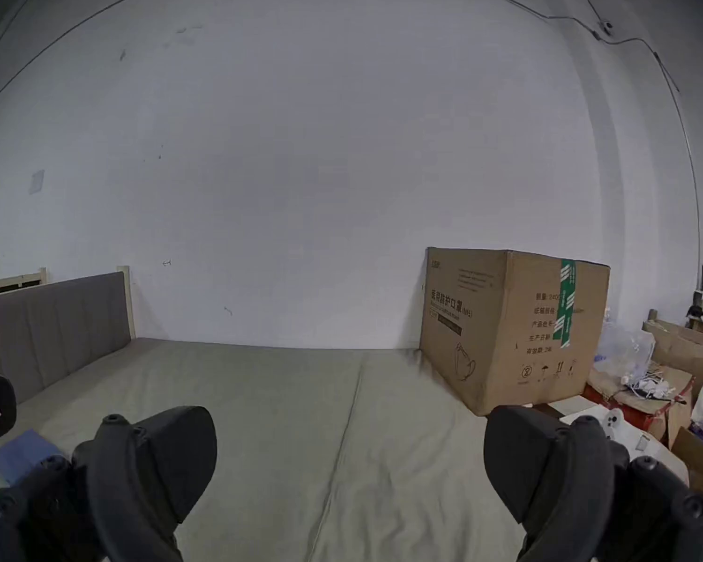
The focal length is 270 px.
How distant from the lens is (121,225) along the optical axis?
103.6 cm

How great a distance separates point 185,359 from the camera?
937 mm

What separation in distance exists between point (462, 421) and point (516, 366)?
8.98 inches

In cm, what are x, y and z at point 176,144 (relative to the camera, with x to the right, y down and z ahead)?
(-86.1, -68.9, 102.5)

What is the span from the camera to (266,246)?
1.14 metres

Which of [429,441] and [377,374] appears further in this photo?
[377,374]

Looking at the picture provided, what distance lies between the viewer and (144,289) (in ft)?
3.59

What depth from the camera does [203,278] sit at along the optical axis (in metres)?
1.13

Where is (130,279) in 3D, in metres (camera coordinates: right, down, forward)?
(-1.149, -0.016, 1.078)

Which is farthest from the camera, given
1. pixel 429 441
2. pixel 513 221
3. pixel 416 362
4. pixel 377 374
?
pixel 513 221

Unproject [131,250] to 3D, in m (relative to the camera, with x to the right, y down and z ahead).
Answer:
(-1.131, -0.168, 1.060)

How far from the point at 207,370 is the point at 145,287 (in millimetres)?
630

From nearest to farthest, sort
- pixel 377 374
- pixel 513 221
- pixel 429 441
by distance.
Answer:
pixel 429 441 → pixel 377 374 → pixel 513 221

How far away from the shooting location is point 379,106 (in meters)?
1.11

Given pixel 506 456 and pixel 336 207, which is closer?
pixel 506 456

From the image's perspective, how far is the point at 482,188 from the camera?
47.20 inches

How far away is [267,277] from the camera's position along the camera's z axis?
1160 mm

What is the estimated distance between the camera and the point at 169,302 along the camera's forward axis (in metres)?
1.12

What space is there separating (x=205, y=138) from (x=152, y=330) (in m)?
1.01

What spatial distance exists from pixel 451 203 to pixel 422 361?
75.2cm

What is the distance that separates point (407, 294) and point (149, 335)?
1.35 meters

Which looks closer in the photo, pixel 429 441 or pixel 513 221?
pixel 429 441

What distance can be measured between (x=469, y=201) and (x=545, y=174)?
0.60 metres
